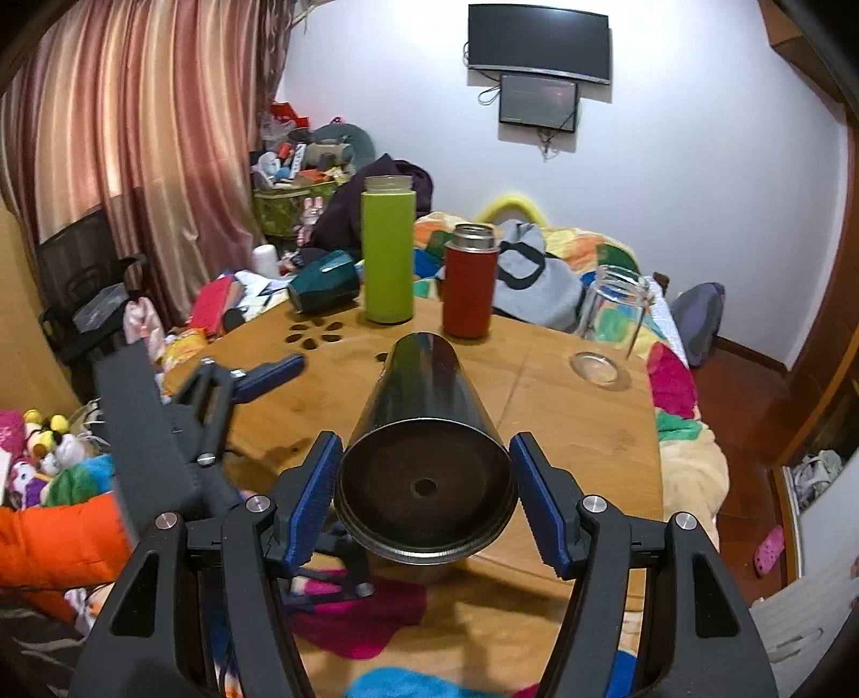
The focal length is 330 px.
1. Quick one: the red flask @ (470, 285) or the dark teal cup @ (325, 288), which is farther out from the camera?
the dark teal cup
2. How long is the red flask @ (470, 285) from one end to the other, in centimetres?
~13.5cm
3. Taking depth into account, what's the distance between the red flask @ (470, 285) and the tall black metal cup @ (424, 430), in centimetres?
~27.5cm
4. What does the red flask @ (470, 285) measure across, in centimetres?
~6.1cm
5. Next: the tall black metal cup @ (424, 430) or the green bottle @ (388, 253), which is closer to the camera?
the tall black metal cup
